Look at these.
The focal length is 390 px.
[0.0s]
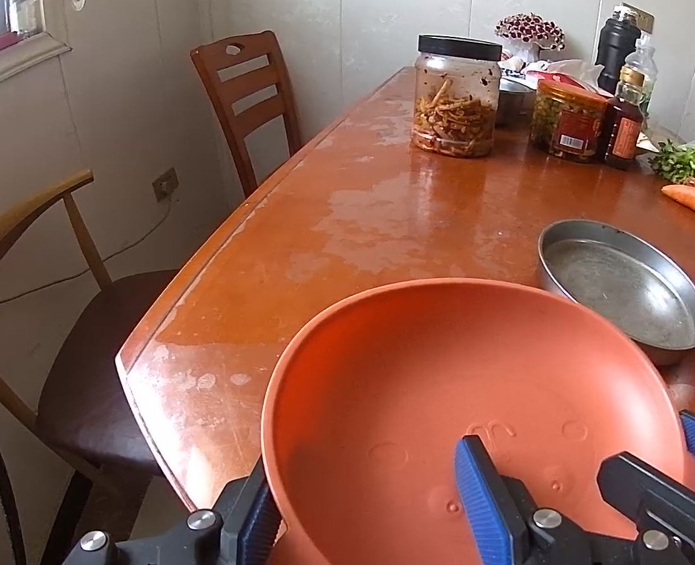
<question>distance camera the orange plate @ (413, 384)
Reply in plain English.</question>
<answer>Roughly 141 millimetres from the viewpoint.</answer>
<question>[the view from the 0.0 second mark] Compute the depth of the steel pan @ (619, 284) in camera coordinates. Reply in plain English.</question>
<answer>Maybe 230 millimetres.</answer>
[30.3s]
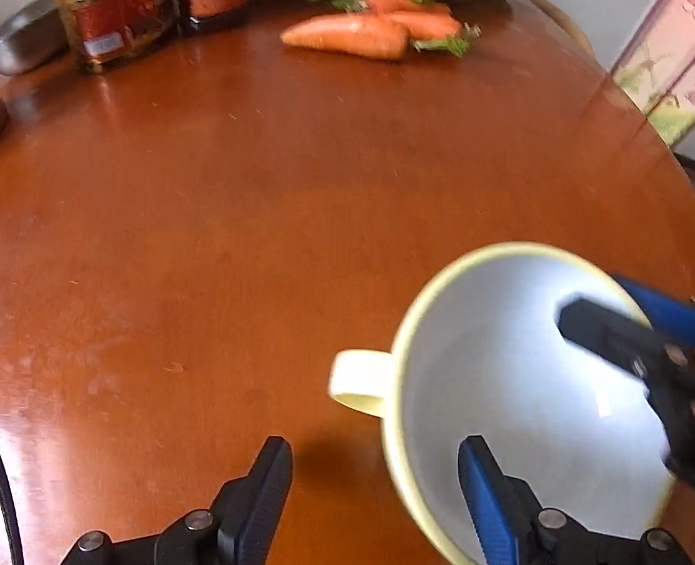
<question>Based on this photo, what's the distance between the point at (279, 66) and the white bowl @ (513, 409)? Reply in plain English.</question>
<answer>I'd say 252 millimetres.</answer>
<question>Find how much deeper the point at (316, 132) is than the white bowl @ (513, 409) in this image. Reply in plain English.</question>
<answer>Estimated 72 millimetres.</answer>
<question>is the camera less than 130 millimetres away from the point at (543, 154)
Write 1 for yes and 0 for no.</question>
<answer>0</answer>
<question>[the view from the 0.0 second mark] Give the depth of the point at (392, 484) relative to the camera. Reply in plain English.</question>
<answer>That's 111 millimetres.</answer>
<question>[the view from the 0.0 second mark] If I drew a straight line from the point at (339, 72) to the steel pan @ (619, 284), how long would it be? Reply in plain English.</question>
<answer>1178 millimetres</answer>
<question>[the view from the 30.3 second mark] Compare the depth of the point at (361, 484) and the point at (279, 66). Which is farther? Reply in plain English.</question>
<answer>The point at (279, 66) is deeper.</answer>
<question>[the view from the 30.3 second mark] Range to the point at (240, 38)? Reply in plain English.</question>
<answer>258 millimetres or so.</answer>
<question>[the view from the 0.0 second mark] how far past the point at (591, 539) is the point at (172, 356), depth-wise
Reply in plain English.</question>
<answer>by 140 millimetres</answer>
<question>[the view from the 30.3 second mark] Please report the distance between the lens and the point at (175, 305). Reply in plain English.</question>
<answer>I'd estimate 147 millimetres.</answer>
